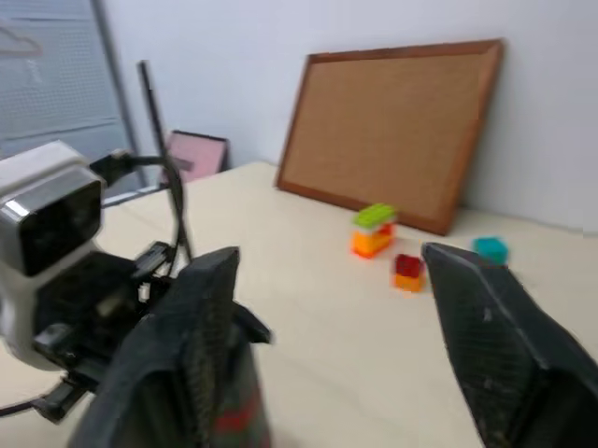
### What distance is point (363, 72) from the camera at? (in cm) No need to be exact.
67 cm

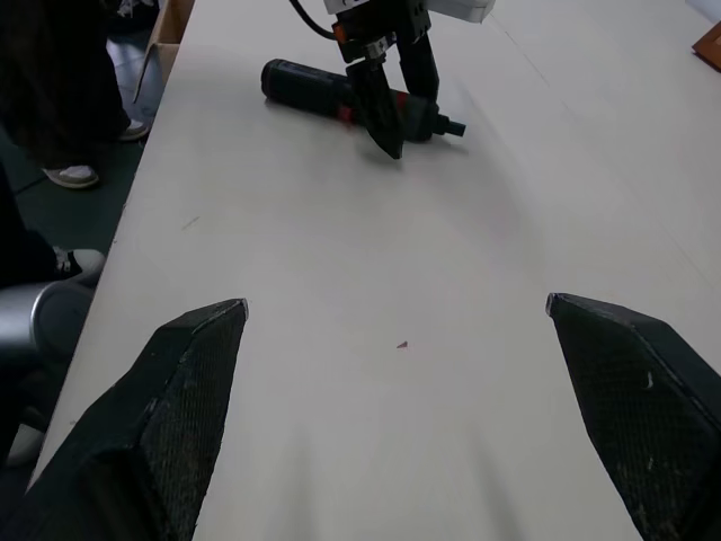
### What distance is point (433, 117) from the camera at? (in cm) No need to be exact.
35 cm

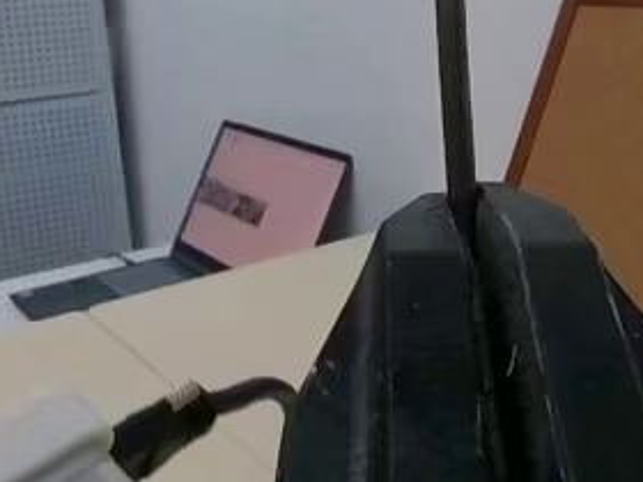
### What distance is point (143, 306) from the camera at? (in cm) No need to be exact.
81 cm

